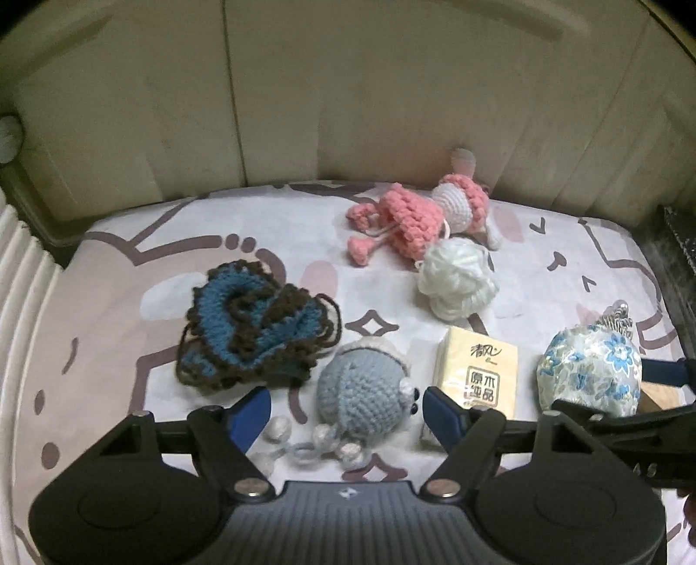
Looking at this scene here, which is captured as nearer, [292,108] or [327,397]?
[327,397]

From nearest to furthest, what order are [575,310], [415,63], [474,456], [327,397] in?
[474,456], [327,397], [415,63], [575,310]

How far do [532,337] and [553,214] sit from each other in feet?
0.582

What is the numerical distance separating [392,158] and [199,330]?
22.2 cm

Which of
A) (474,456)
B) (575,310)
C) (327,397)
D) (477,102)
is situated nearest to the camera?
(474,456)

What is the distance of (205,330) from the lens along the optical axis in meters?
0.164

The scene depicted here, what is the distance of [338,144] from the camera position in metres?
0.254

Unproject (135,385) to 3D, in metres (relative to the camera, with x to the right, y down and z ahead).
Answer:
(-0.147, 0.047, 0.189)

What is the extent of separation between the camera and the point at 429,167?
0.914 ft

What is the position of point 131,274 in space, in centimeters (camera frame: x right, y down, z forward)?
(-18.3, -3.6, 23.1)

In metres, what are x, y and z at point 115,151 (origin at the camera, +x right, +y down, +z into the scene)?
(-0.210, -0.152, 0.211)

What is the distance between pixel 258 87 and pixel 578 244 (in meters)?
0.359

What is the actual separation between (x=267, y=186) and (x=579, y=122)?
31.7cm

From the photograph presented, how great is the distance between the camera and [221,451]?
0.074 meters

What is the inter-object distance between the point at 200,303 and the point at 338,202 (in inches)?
6.44

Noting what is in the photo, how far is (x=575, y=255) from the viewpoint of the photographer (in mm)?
287

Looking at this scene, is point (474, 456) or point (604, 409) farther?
point (604, 409)

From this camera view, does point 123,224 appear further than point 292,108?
Yes

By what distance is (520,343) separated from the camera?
228mm

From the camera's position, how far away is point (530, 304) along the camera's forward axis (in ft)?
0.813

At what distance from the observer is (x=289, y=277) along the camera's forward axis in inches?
9.40

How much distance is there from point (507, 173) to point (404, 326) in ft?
0.683

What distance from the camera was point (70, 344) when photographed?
19.9cm
